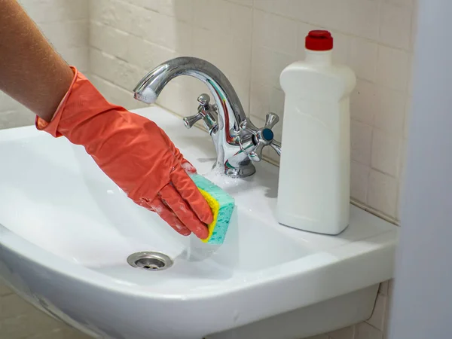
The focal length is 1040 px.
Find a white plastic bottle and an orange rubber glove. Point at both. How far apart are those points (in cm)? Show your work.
White plastic bottle: at (316, 140), depth ≈ 123.6 cm
Orange rubber glove: at (131, 155), depth ≈ 131.4 cm
Gap in the image plane ≈ 22.9 cm
Depth gap = 131.4 - 123.6 = 7.8 cm
Distance = √(gap in the image plane² + depth gap²) = √(22.9² + 7.8²) = 24.2 cm
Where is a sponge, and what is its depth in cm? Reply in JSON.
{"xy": [217, 208], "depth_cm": 129.6}
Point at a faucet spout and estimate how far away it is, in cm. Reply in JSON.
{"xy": [216, 115], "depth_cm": 144.4}
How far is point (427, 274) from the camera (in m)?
0.836
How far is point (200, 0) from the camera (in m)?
1.570
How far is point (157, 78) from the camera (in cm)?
130.7
